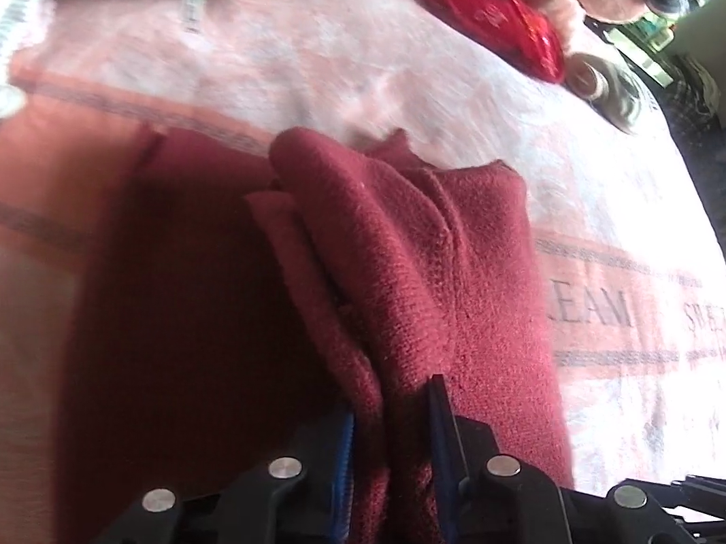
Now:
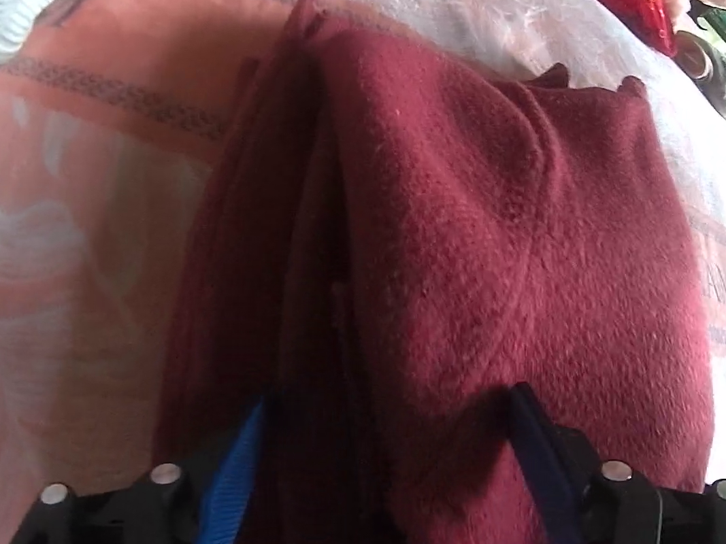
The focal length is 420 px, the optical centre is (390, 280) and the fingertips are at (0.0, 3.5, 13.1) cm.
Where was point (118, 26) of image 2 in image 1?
[18, 156]
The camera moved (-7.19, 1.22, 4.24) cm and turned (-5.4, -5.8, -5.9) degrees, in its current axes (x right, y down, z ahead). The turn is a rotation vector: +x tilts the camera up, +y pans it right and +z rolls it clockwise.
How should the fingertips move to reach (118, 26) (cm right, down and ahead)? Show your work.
Same point in image 1: (18, 156)
Lens distortion: too large to triangulate
Estimated depth ≈ 15.9 cm
Right of the camera ≈ -14.6 cm
Down from the camera ≈ -13.7 cm
Offset = (right, down, depth) - fingertips = (-14.6, -13.7, 15.9) - (0.0, 3.5, 13.1) = (-14.6, -17.2, 2.8) cm
Between the fingers? no
